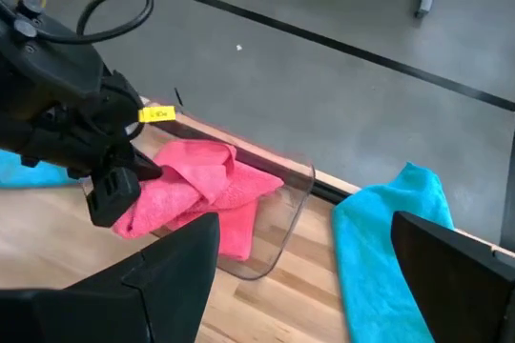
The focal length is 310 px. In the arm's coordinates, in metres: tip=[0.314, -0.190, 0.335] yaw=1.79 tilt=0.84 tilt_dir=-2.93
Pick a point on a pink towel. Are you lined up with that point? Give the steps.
Pink towel: at (205, 184)
Going straight down, the gripper lands at: (285, 304)
Error right in the image: about -0.114 m
Error up in the image: about 0.151 m
Image right, in the arm's axes = (cos(yaw), sin(yaw)) = (cos(1.79), sin(1.79)) = (-0.217, 0.976)
Image up, in the arm's axes = (-sin(yaw), cos(yaw)) = (-0.976, -0.217)
Move = error right * image right + error up * image up = -0.114 * (-0.217, 0.976) + 0.151 * (-0.976, -0.217) = (-0.123, -0.144) m
New position = tip + move = (0.314, -0.190) + (-0.123, -0.144) = (0.191, -0.334) m
Length of the move = sqrt((-0.123)^2 + (-0.144)^2) = 0.189 m
Lined up (within 0.02 m)? 0.189 >= 0.02, so no
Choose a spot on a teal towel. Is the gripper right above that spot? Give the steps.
Teal towel: at (385, 320)
Going straight down, the gripper lands at: (285, 304)
Error right in the image: about 0.132 m
Error up in the image: about -0.020 m
Image right, in the arm's axes = (cos(yaw), sin(yaw)) = (cos(1.79), sin(1.79)) = (-0.217, 0.976)
Image up, in the arm's axes = (-sin(yaw), cos(yaw)) = (-0.976, -0.217)
Move = error right * image right + error up * image up = 0.132 * (-0.217, 0.976) + (-0.020) * (-0.976, -0.217) = (-0.009, 0.133) m
New position = tip + move = (0.314, -0.190) + (-0.009, 0.133) = (0.305, -0.057) m
Length of the move = sqrt((-0.009)^2 + 0.133^2) = 0.133 m
Lined up (within 0.02 m)? 0.133 >= 0.02, so no
